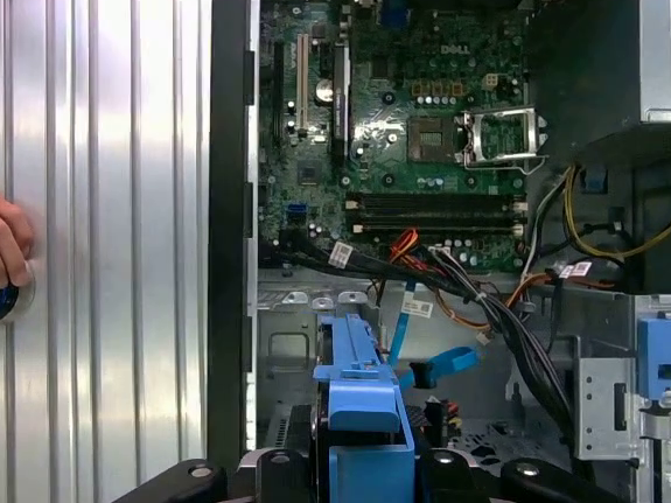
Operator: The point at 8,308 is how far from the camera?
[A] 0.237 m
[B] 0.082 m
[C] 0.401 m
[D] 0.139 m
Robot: C
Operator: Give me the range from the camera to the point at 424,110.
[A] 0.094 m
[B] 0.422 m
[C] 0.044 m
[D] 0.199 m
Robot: B
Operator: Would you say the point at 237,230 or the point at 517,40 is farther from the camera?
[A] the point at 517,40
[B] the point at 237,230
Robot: A
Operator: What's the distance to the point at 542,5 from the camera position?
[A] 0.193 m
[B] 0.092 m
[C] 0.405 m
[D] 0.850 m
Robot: C
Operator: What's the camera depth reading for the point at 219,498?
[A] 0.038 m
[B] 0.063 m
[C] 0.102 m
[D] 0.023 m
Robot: C
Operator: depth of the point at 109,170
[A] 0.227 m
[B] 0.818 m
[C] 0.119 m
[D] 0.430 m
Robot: D
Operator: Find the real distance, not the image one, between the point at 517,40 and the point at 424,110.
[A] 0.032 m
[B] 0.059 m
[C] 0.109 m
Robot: C
